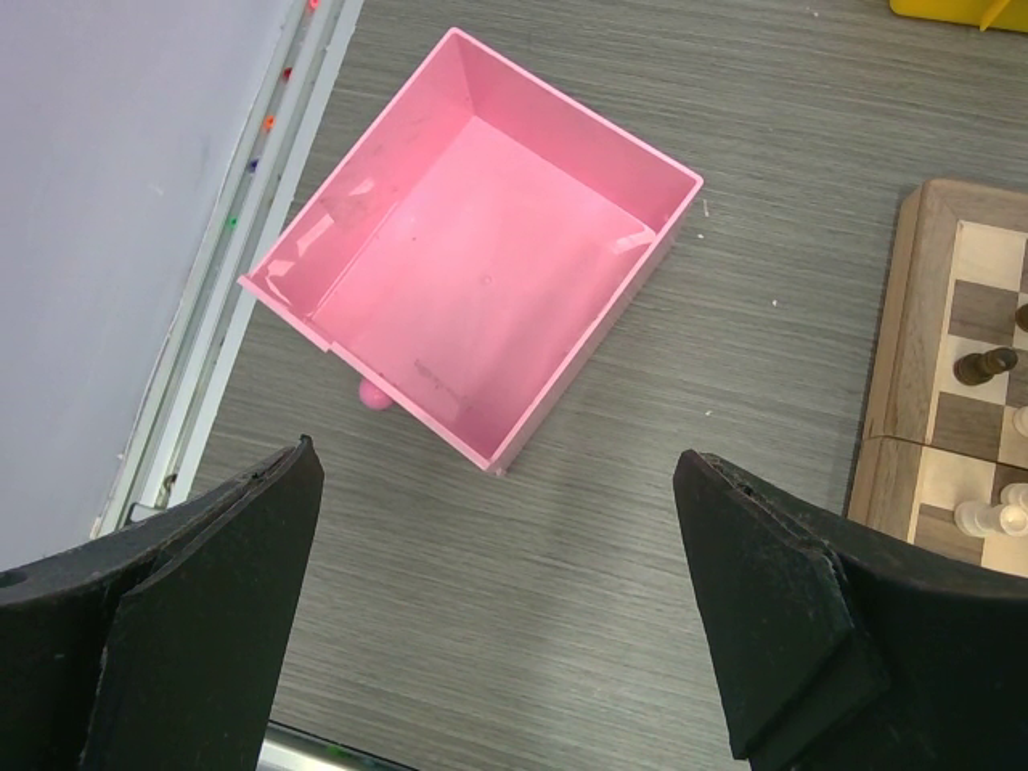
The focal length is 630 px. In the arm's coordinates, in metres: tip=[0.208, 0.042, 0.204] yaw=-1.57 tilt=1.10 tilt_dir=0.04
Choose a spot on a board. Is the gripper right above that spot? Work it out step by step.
Board: pixel (940, 445)
Where the gripper would land: (537, 500)
Error right in the picture ≈ 0.195 m
Error up in the picture ≈ 0.022 m
Picture right, in the arm's axes = (cos(yaw), sin(yaw)) = (cos(-1.57), sin(-1.57)) = (0.001, -1.000)
Picture up, in the arm's axes = (-sin(yaw), cos(yaw)) = (1.000, 0.001)
Move = error right × picture right + error up × picture up = 0.195 × (0.001, -1.000) + 0.022 × (1.000, 0.001) = (0.022, -0.195) m
Target = tip + move = (0.208, 0.042) + (0.022, -0.195) = (0.230, -0.153) m
Distance to move = √(0.022² + (-0.195)²) = 0.196 m
Lined up (within 0.02 m)? 0.196 ≥ 0.02, so no
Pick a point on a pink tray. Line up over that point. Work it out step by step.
Pink tray: pixel (479, 240)
Where the gripper would land: (537, 500)
Error right in the picture ≈ -0.031 m
Error up in the picture ≈ 0.147 m
Picture right, in the arm's axes = (cos(yaw), sin(yaw)) = (cos(-1.57), sin(-1.57)) = (0.001, -1.000)
Picture up, in the arm's axes = (-sin(yaw), cos(yaw)) = (1.000, 0.001)
Move = error right × picture right + error up × picture up = -0.031 × (0.001, -1.000) + 0.147 × (1.000, 0.001) = (0.147, 0.031) m
Target = tip + move = (0.208, 0.042) + (0.147, 0.031) = (0.355, 0.073) m
Distance to move = √(0.147² + 0.031²) = 0.150 m
Lined up already (within 0.02 m)? 0.150 ≥ 0.02, so no
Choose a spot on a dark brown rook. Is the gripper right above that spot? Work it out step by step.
Dark brown rook: pixel (975, 368)
Where the gripper would land: (537, 500)
Error right in the picture ≈ 0.211 m
Error up in the picture ≈ 0.057 m
Picture right, in the arm's axes = (cos(yaw), sin(yaw)) = (cos(-1.57), sin(-1.57)) = (0.001, -1.000)
Picture up, in the arm's axes = (-sin(yaw), cos(yaw)) = (1.000, 0.001)
Move = error right × picture right + error up × picture up = 0.211 × (0.001, -1.000) + 0.057 × (1.000, 0.001) = (0.057, -0.211) m
Target = tip + move = (0.208, 0.042) + (0.057, -0.211) = (0.265, -0.169) m
Distance to move = √(0.057² + (-0.211)²) = 0.219 m
Lined up (within 0.02 m)? 0.219 ≥ 0.02, so no
